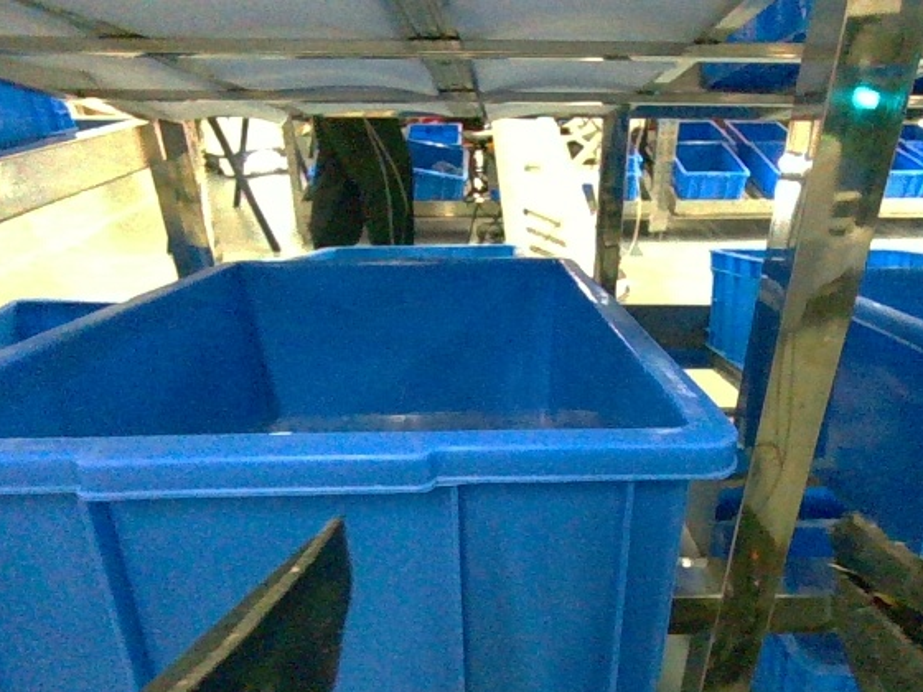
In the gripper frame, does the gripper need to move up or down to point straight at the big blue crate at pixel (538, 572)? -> Down
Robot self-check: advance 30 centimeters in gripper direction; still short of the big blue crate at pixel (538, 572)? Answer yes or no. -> No
